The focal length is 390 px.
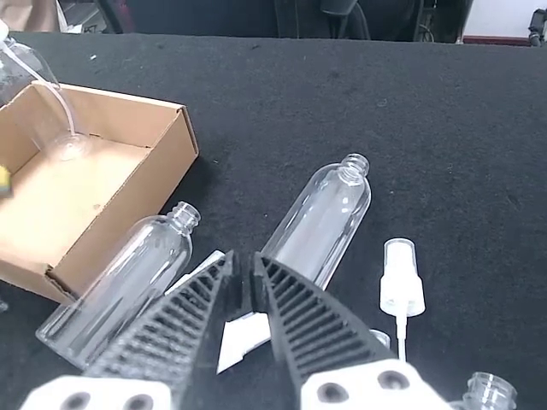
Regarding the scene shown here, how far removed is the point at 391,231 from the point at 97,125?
0.247m

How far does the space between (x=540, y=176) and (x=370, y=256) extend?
130 mm

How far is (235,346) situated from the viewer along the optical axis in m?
0.204

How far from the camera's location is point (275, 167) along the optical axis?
289 millimetres

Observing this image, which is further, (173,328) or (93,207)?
(93,207)

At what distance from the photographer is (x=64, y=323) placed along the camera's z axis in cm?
20.9

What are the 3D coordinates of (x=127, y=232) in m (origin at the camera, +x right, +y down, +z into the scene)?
(-0.086, 0.019, 0.237)

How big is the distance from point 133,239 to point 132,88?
7.87 inches

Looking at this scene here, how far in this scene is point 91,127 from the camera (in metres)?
0.328

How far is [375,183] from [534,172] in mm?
104

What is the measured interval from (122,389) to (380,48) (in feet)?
1.188

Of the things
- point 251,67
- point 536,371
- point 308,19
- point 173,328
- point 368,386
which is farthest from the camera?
point 308,19

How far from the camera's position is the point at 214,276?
4.69 inches

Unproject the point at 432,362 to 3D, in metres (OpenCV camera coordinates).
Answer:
(0.083, 0.082, 0.198)

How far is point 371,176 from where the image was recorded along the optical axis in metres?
0.274

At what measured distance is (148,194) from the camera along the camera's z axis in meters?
0.252

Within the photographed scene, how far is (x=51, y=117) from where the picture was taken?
1.066ft

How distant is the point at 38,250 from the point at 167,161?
10.8cm

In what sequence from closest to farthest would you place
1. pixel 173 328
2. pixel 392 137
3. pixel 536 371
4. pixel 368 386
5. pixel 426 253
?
pixel 368 386 → pixel 173 328 → pixel 536 371 → pixel 426 253 → pixel 392 137

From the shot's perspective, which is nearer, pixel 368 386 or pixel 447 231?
pixel 368 386

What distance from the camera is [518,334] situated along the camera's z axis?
20.1cm

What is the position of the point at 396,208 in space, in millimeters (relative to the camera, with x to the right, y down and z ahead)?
(84, 5, 255)

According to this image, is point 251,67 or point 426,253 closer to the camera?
point 426,253
